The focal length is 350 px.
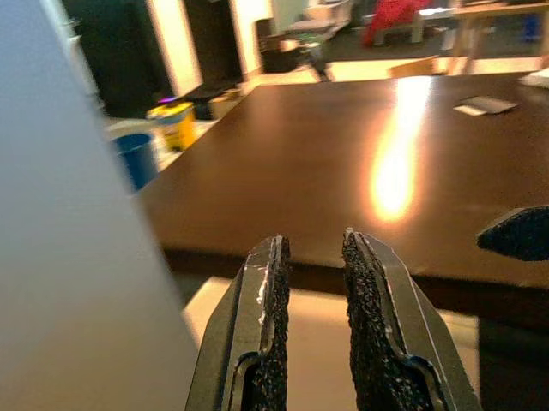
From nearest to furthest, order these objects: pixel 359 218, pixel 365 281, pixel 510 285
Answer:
pixel 365 281
pixel 510 285
pixel 359 218

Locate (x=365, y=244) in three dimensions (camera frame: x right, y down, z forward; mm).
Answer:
(23, 10, 93)

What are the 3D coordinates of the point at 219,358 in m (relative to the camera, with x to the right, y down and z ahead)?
(-0.011, 0.029, 0.066)

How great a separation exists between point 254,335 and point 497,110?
0.734 meters

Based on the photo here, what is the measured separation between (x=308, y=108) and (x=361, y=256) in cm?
76.9

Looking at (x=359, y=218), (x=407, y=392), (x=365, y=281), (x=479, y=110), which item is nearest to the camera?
(x=407, y=392)

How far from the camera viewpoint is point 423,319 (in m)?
0.071

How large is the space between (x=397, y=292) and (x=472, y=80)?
93.0 centimetres

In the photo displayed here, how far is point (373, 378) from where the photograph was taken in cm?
7.0

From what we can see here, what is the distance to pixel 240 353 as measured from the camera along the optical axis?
0.219 ft

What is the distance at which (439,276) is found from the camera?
0.304m

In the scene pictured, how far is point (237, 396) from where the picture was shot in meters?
0.062

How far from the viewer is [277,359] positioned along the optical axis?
2.75 inches

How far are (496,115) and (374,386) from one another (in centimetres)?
69.8

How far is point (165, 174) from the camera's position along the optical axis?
1.935 feet

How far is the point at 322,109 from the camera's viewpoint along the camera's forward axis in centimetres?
80.4

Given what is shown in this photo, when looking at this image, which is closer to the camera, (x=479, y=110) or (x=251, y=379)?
(x=251, y=379)

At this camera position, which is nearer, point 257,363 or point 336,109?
point 257,363

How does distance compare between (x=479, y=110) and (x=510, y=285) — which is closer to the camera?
(x=510, y=285)

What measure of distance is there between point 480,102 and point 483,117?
0.355ft

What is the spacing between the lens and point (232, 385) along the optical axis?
0.062 meters

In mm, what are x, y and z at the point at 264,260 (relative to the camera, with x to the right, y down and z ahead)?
(-4, 14, 89)

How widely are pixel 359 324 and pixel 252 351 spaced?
27mm
